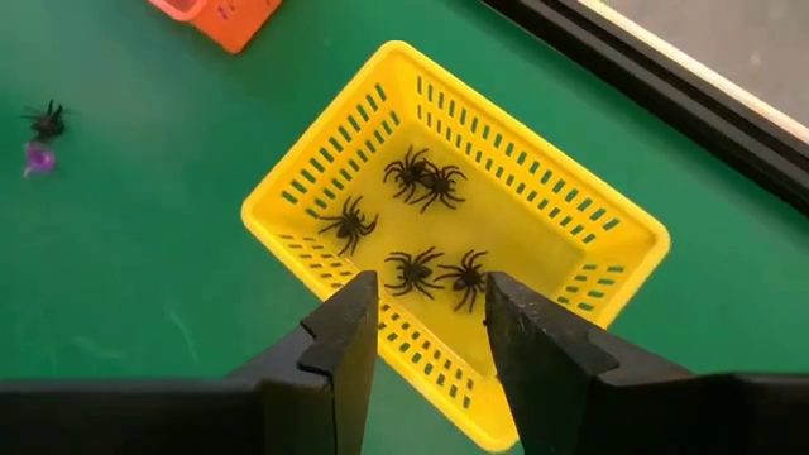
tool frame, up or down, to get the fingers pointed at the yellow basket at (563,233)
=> Down.
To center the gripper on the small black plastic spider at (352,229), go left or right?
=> Left.
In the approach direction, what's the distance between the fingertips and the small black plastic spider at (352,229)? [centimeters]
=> 12.2 cm.
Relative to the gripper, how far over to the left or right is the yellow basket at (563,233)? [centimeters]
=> Right: 7.3 cm.
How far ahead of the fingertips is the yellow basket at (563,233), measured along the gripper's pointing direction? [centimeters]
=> 10.7 cm.
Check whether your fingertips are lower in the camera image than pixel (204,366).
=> No.
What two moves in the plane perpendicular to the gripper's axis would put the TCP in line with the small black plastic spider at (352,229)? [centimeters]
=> Left: 4.0 cm; down: 2.8 cm.
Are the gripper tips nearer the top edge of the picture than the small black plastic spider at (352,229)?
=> No.
